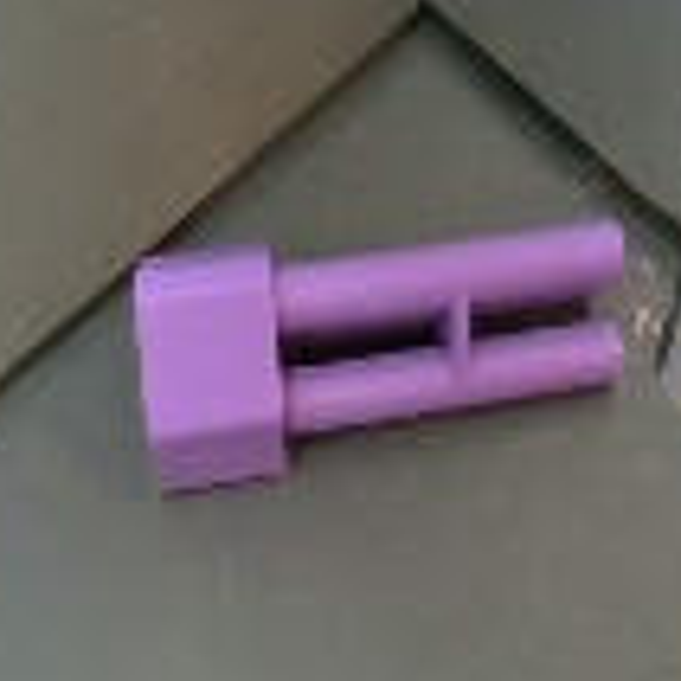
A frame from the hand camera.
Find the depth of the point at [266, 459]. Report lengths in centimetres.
31.4
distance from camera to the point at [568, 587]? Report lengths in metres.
0.302
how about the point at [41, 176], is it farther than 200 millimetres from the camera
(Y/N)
Y.
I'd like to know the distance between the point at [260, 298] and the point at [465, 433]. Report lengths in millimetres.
78
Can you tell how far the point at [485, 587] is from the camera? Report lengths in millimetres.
304
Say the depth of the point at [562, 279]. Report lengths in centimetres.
31.0
